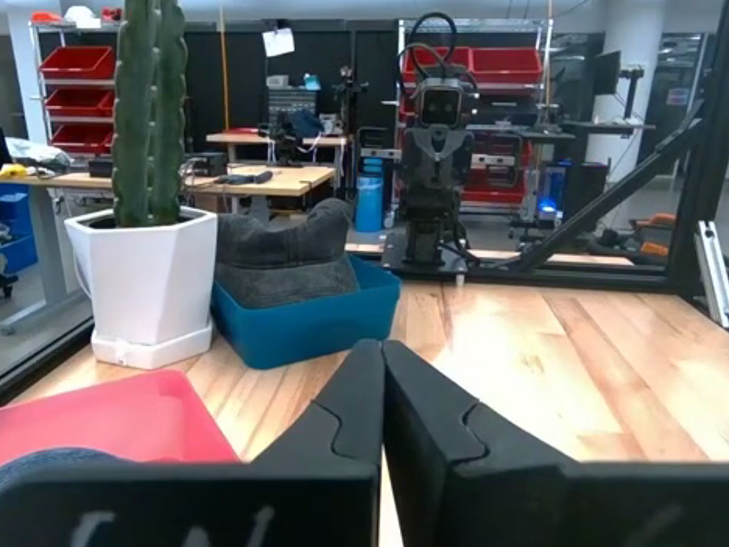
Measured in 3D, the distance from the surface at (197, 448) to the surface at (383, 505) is 131 mm.
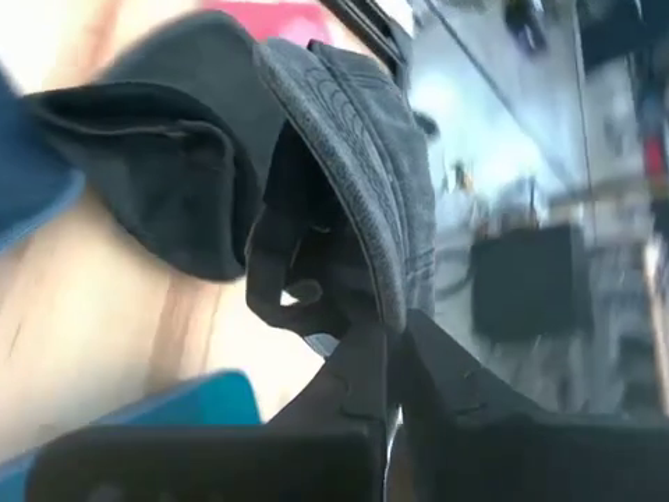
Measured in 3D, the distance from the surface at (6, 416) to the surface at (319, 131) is 328 mm.
